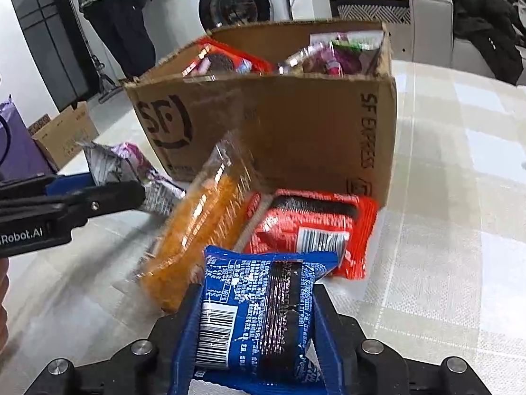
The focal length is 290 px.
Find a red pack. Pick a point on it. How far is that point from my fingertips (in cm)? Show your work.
Where the fingertips would meet: at (257, 301), depth: about 12.9 cm
Red pack: at (298, 220), depth: about 18.0 cm
Ahead = object depth - fingertip depth = 18.0 - 12.9 = 5.1 cm
Right of the fingertips: about 2.6 cm
Down from the fingertips: about -3.7 cm
Straight-line distance = sqrt(ahead^2 + right^2 + down^2) = sqrt(5.1^2 + 2.6^2 + (-3.7)^2) = 6.8 cm
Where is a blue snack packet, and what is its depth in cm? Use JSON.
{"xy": [254, 341], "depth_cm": 9.6}
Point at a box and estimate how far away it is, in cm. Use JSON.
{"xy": [58, 137], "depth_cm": 127.5}
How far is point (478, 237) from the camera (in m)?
0.18
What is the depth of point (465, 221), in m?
0.19
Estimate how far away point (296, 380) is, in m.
0.09
